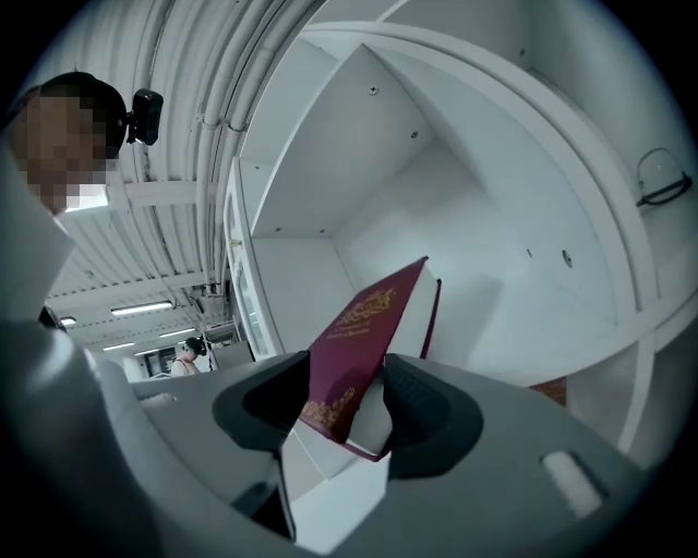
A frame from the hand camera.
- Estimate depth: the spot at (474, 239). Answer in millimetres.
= 246
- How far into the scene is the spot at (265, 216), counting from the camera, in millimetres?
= 298
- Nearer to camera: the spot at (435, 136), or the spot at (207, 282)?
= spot at (435, 136)
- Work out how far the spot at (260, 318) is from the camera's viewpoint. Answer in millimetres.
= 302
